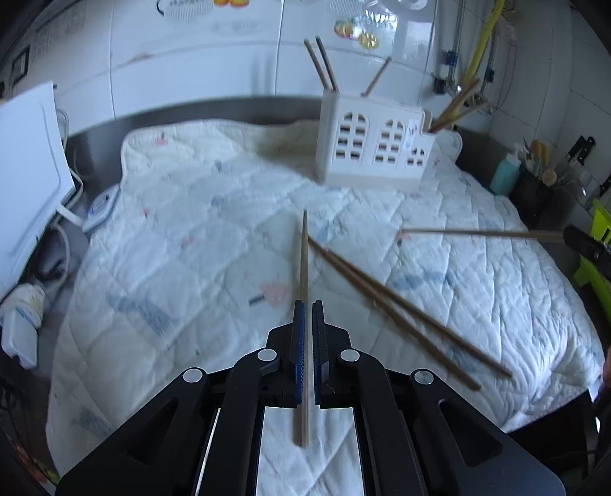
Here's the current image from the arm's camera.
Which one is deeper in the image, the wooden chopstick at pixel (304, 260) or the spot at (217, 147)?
the spot at (217, 147)

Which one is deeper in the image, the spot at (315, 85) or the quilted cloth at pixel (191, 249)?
the spot at (315, 85)

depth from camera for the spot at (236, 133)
approx. 377 mm

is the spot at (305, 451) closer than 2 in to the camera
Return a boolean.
false

